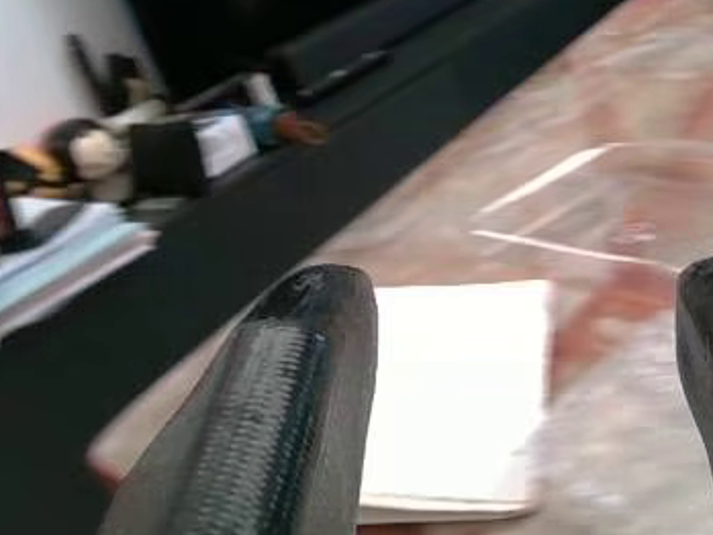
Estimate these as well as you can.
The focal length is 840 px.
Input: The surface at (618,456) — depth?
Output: 21.8 centimetres
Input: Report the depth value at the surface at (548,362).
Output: 26.3 centimetres
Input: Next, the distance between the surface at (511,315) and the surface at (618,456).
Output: 7.6 centimetres
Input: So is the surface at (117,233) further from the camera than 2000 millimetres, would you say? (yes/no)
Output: No
